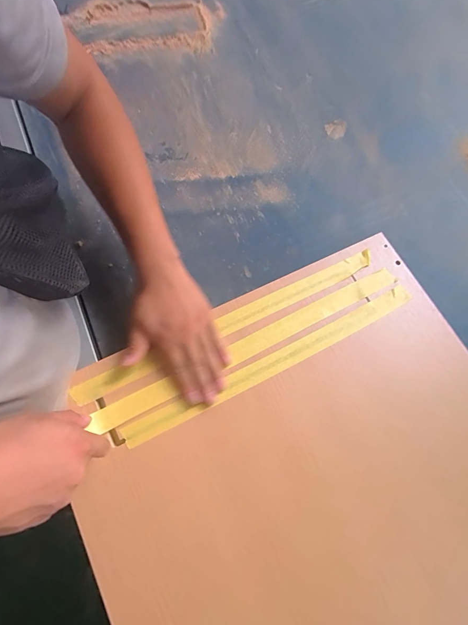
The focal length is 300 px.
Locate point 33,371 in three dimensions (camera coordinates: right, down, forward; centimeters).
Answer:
(-19.5, 5.8, 28.2)

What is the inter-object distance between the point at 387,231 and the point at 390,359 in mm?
223

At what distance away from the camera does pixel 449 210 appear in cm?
53.0

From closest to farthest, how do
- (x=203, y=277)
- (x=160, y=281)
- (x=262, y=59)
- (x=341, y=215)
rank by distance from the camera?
(x=160, y=281), (x=203, y=277), (x=341, y=215), (x=262, y=59)

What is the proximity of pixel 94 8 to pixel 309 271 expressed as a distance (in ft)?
2.411

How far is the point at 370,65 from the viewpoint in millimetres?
671

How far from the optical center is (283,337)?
1.381 ft

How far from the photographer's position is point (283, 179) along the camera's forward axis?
1.775 feet

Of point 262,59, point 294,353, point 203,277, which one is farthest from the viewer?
point 262,59

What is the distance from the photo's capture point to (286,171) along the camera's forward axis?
0.546 metres

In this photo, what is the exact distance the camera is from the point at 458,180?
554 mm

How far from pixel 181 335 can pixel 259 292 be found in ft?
0.447

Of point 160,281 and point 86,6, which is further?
point 86,6

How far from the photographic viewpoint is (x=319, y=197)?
532 millimetres

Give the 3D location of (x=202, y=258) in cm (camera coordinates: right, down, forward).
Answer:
(-5.0, -8.4, 47.8)

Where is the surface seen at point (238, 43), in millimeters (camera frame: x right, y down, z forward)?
(7, -554, 656)

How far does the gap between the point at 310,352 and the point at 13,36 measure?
427 millimetres

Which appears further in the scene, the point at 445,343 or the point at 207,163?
the point at 207,163

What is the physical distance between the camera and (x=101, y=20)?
2.168ft

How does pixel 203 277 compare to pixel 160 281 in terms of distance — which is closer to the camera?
pixel 160 281

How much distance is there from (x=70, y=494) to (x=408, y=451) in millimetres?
397

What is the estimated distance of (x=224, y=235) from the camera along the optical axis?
1.637 feet

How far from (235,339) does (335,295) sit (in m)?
0.164
